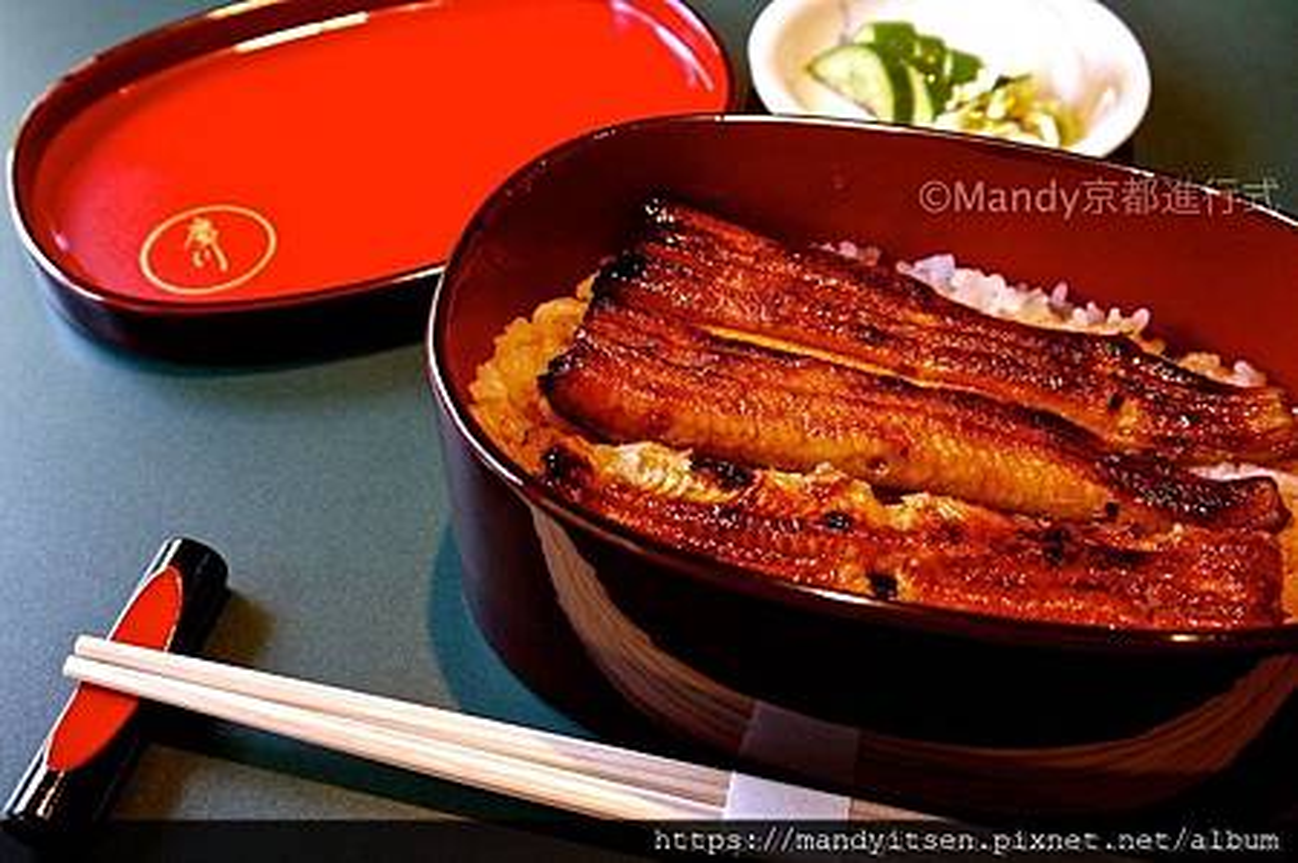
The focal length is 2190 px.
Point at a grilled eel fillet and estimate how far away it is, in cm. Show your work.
Pixel: (869, 425)
Opposite edges: (552, 362), (1285, 518)
Span in pixels = √((1285 - 552)² + (518 - 362)²) = 749 px
True span ≈ 14.0 cm
Distance = focal length × true span / span in pixels = 2190 × 14.0 / 749 = 40.9 cm
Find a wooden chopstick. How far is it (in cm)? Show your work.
Pixel: (416, 743)
Opposite edges: (70, 662), (722, 806)
Span in pixels = √((722 - 70)² + (806 - 662)²) = 668 px
True span ≈ 11.7 cm
Distance = focal length × true span / span in pixels = 2190 × 11.7 / 668 = 38.4 cm
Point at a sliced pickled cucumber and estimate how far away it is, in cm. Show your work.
Pixel: (863, 79)
Opposite edges: (820, 56), (910, 111)
Span in pixels = √((910 - 820)² + (111 - 56)²) = 105 px
True span ≈ 2.5 cm
Distance = focal length × true span / span in pixels = 2190 × 2.5 / 105 = 52.1 cm
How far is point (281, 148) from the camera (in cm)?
53.3
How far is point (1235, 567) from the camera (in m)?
0.38
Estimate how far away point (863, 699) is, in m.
0.36
